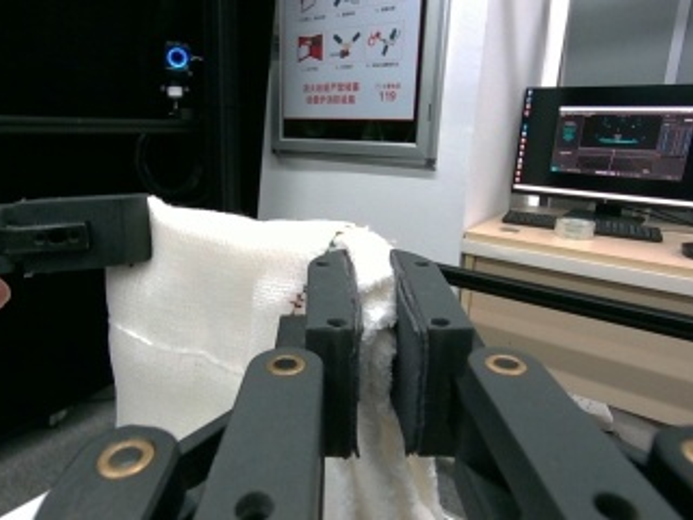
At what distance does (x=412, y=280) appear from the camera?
94 millimetres

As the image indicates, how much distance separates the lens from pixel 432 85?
133.6cm

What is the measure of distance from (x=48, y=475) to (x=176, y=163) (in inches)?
41.93

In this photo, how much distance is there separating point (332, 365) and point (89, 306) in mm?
1780

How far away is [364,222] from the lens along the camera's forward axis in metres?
1.57

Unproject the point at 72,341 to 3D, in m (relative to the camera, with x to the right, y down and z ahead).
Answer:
(-0.950, 0.282, 1.588)

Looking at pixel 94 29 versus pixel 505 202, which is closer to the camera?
pixel 94 29

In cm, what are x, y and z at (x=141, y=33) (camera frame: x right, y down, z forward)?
(-59.4, -65.7, 133.5)

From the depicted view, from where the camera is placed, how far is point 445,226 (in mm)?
1414

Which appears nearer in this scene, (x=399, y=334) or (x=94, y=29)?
(x=399, y=334)

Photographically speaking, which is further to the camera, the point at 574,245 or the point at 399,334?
the point at 574,245

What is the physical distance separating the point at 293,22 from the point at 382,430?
5.533ft

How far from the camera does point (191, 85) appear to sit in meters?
1.44

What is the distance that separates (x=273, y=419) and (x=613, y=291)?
1325 mm

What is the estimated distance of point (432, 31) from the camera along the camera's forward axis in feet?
4.29

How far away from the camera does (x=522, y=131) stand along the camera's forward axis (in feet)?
5.36

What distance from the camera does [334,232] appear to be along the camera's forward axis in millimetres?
136

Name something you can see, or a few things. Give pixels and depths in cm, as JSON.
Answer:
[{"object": "wooden desk", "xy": [629, 269], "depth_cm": 115.4}, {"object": "towel", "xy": [217, 315], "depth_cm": 16.2}]
